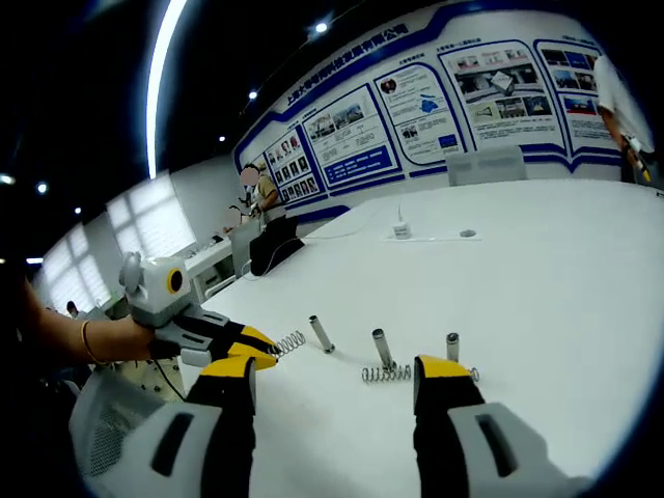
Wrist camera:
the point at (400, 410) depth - 163mm
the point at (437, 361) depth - 83mm
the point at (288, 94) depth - 2496mm
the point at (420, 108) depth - 1650mm
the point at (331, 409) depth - 190mm
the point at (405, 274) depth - 388mm
